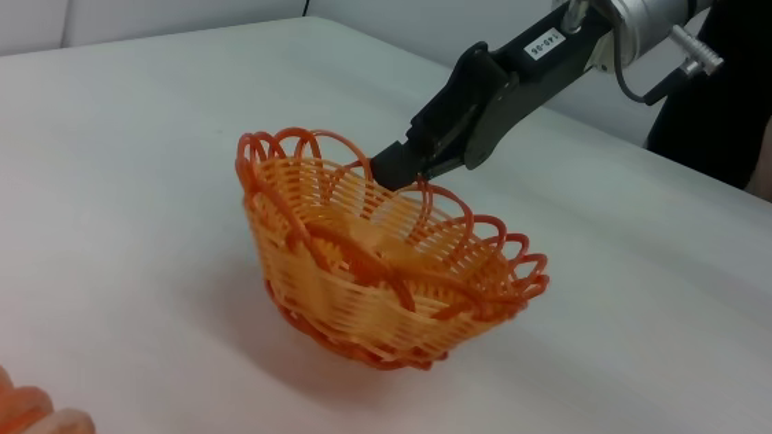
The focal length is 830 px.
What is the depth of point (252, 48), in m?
0.70
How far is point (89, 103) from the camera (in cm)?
50.3
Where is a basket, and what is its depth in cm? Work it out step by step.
Position in the image: (385, 306)
Edges: (245, 198), (496, 323)
Size in pixels = sqrt((496 - 245)^2 + (323 - 198)^2) = 280 px
Real size ≈ 10.4 cm
Distance = focal length * real size / size in pixels = 830 * 10.4 / 280 = 30.8 cm
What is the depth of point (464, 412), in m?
0.33
